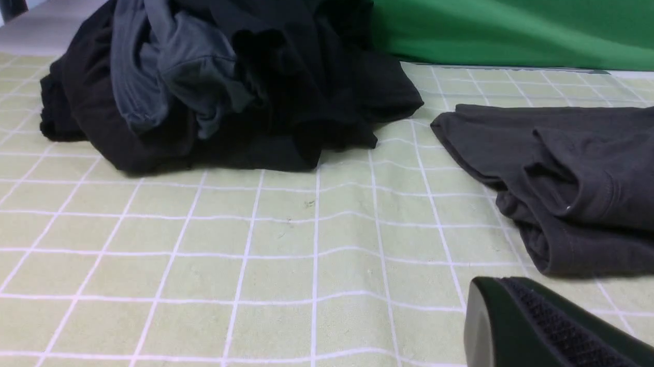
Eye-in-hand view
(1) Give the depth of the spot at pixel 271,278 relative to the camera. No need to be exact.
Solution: 31cm
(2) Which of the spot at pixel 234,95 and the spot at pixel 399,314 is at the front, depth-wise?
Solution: the spot at pixel 399,314
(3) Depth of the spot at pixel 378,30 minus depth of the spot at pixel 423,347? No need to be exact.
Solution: 34cm
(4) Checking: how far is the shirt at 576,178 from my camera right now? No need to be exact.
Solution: 31cm
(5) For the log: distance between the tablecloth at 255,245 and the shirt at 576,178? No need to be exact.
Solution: 22cm
